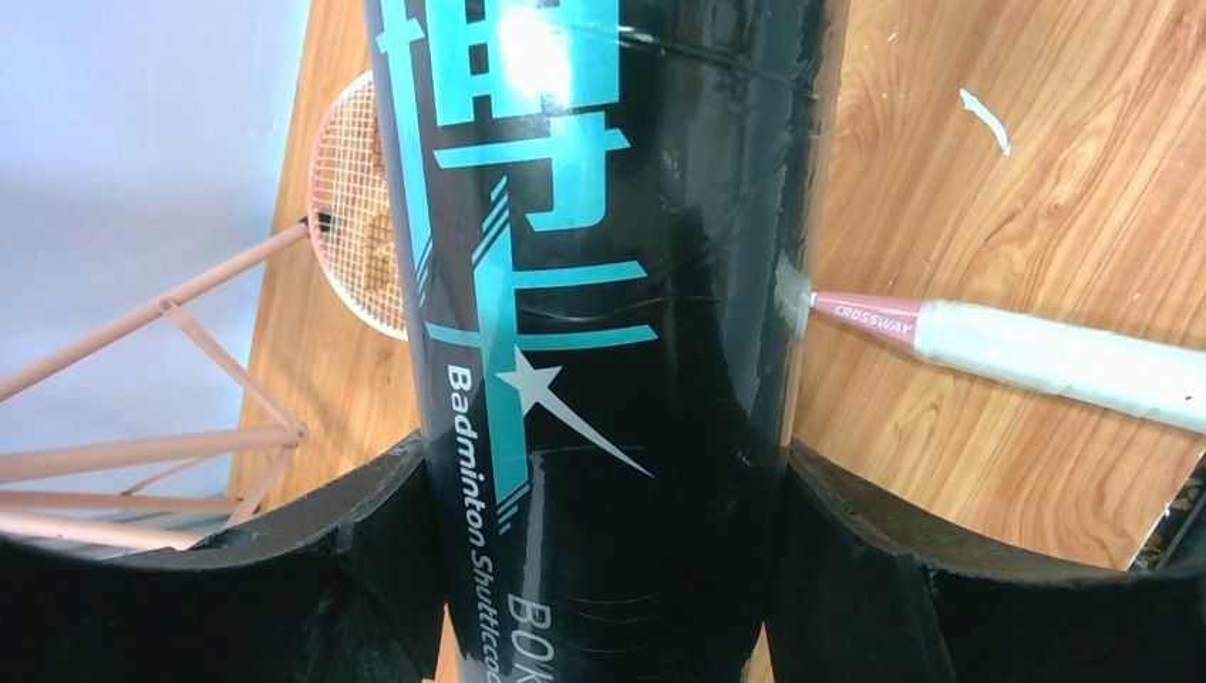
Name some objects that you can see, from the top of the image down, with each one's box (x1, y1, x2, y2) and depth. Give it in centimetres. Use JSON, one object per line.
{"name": "badminton racket", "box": [307, 71, 407, 340], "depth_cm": 49.7}
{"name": "badminton racket", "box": [811, 292, 1206, 433], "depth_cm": 19.4}

